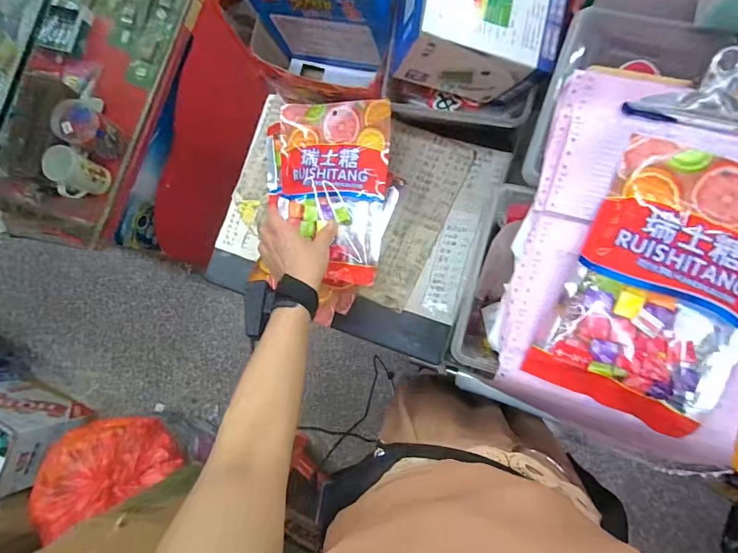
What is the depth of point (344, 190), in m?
0.54
